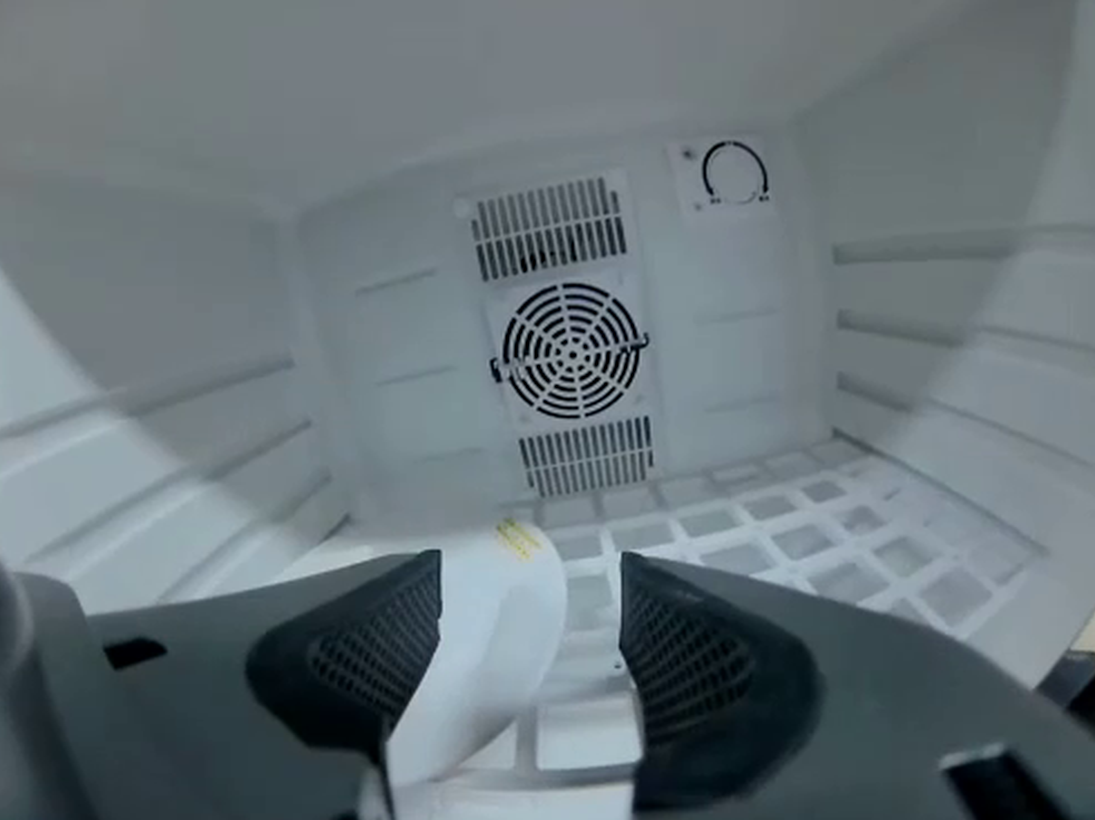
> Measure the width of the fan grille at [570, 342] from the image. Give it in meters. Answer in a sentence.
A grasp on the fan grille at [570, 342] requires a jaw opening of about 0.081 meters.
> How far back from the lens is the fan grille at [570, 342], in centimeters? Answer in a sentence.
The fan grille at [570, 342] sits 19.4 centimeters from the camera.
